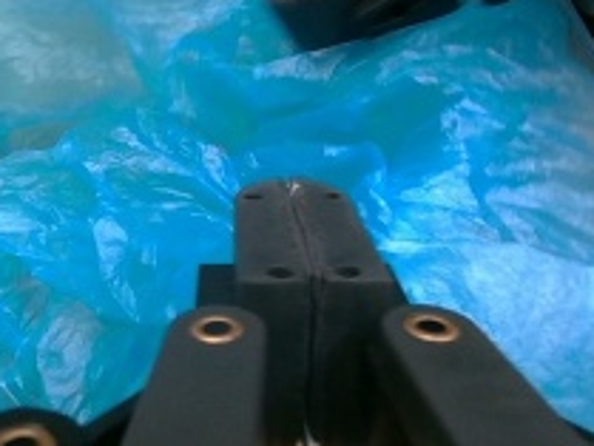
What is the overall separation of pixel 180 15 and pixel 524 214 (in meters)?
0.100

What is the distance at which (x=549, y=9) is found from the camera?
0.549ft

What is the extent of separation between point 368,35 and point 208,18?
45 millimetres

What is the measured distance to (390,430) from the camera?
77mm

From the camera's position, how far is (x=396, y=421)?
0.247 feet

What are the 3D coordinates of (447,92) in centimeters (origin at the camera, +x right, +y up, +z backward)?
(3.5, 3.1, -14.8)

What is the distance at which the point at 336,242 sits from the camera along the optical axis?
9.2 centimetres

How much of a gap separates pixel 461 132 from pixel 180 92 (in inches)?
2.85

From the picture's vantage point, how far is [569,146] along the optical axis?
156mm

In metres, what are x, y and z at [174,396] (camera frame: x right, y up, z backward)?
(-0.012, -0.017, -0.062)

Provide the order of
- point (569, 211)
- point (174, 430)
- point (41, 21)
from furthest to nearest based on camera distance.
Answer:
point (41, 21), point (569, 211), point (174, 430)

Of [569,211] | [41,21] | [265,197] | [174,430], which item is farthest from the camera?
[41,21]

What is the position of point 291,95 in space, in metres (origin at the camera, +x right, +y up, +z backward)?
(-0.002, 0.032, -0.155)

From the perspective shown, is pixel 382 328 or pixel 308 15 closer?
pixel 382 328

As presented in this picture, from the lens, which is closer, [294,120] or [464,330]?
[464,330]

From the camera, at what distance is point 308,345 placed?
8.5 centimetres

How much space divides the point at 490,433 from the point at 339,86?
4.16 inches

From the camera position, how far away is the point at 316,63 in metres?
0.152

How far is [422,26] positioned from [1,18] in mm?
128

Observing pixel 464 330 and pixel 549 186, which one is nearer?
pixel 464 330

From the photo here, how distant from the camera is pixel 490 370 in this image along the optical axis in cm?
6.8

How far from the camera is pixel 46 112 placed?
0.582ft

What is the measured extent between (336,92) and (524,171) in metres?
0.047
